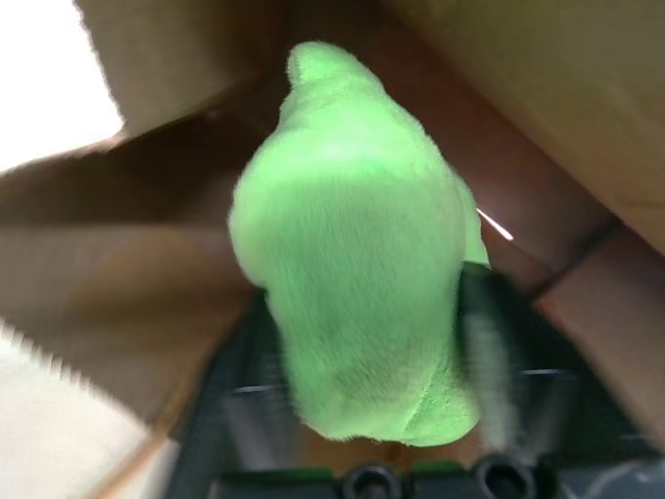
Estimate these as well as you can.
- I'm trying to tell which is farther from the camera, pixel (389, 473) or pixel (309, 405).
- Pixel (309, 405)
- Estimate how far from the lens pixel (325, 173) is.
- 7.8 cm
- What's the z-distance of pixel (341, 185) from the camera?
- 7.7 cm
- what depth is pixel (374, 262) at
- 7.7 cm
